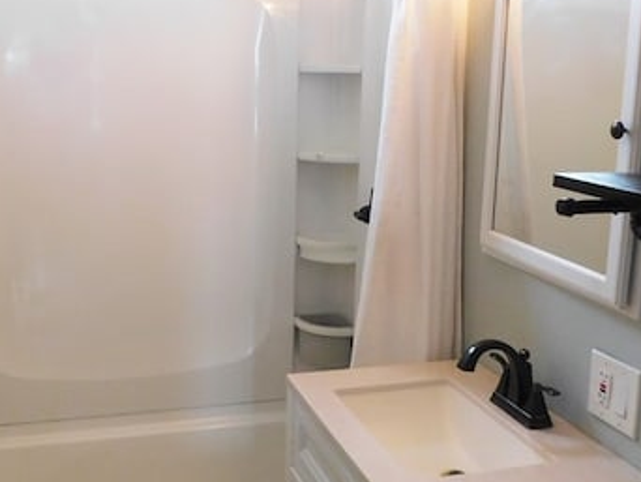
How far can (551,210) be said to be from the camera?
1.61 metres

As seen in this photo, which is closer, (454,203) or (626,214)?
(626,214)

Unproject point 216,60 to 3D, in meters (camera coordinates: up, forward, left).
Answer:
(0.61, 2.48, 0.36)

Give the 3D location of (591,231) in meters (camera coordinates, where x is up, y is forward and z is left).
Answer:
(0.02, 1.49, -0.52)

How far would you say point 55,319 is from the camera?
2456 mm

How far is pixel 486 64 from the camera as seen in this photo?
183 cm

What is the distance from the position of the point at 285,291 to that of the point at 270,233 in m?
0.22

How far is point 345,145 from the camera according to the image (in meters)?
2.68

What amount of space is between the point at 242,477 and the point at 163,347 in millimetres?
517

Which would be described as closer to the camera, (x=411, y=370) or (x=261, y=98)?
(x=411, y=370)

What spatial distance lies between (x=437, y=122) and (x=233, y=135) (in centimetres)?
89

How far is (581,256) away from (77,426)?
5.80ft

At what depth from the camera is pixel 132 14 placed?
7.73ft

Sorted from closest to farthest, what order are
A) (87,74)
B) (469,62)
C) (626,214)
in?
1. (626,214)
2. (469,62)
3. (87,74)

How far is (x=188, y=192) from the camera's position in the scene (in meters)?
2.53

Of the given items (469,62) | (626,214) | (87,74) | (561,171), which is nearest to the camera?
(626,214)

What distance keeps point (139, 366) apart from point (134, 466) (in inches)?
12.9

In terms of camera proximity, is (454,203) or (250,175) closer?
(454,203)

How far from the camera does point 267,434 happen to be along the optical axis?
264 centimetres

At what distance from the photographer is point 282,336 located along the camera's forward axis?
2727 millimetres

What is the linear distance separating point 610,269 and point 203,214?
1482 mm

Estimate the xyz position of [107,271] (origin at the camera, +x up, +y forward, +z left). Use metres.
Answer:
(-0.10, 2.49, 0.73)

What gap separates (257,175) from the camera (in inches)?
102
